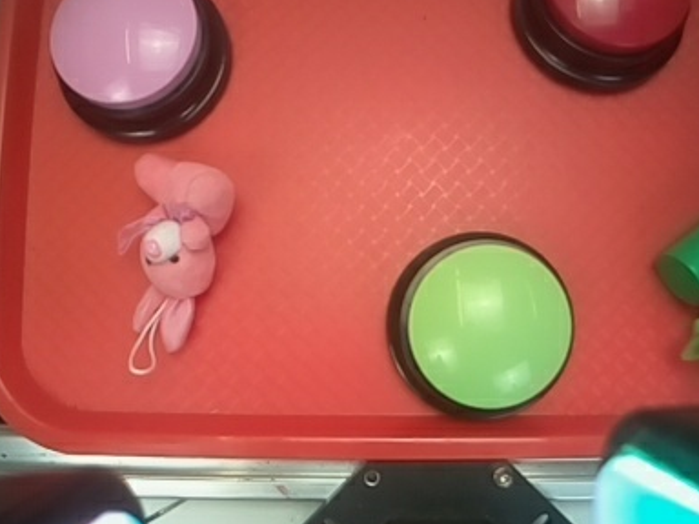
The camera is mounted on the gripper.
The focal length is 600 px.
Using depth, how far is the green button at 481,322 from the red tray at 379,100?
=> 4.9 inches
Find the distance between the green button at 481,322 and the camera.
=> 10.1 inches
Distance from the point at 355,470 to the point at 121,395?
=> 4.7 inches
